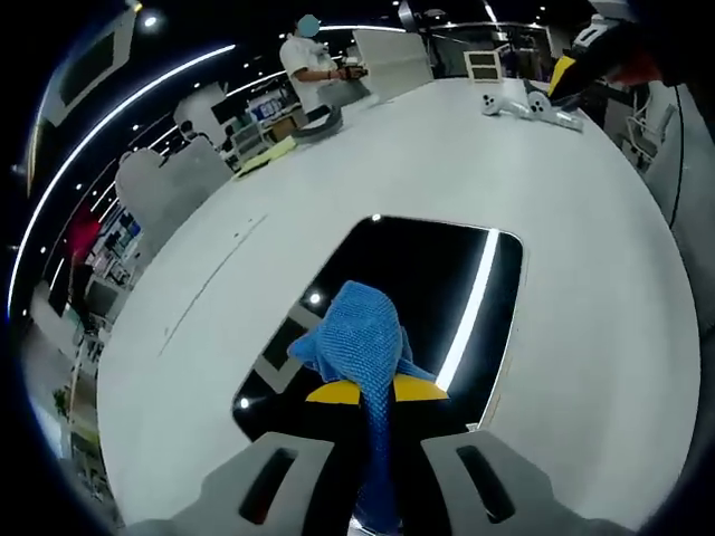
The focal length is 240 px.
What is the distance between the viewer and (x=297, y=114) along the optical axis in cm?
357.8

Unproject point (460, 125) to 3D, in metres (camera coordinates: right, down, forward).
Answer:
(0.175, -0.291, 0.374)

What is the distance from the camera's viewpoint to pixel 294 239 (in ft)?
0.894

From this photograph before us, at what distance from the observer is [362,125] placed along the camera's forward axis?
0.579m

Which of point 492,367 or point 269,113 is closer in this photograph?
point 492,367

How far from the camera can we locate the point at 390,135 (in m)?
0.431

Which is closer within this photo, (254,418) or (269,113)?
(254,418)

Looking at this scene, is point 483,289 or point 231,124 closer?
point 483,289

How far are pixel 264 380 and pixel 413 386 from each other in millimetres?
122

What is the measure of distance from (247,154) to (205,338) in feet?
10.370

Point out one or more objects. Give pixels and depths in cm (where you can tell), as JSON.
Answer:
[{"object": "bunched blue cleaning cloth", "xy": [363, 346], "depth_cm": 10.8}, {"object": "mirror", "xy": [441, 285]}]

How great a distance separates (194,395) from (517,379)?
0.278 m

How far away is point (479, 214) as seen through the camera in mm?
200

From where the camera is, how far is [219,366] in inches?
7.15

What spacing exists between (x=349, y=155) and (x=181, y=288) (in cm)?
40.0

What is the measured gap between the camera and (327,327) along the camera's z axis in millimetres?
126

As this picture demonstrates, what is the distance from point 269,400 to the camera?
0.141 m

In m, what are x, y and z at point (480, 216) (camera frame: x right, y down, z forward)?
(0.101, -0.053, 0.199)
